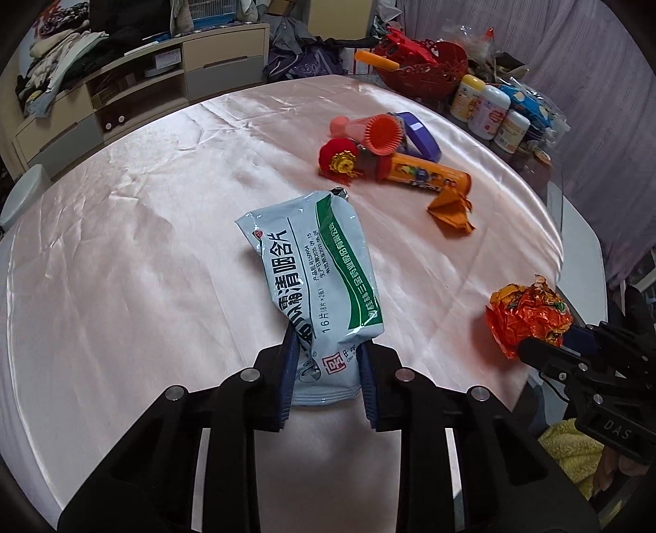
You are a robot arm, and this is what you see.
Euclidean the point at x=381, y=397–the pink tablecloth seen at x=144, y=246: 191 millimeters
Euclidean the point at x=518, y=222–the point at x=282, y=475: 327 millimeters
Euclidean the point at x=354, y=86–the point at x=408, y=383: 464 millimeters
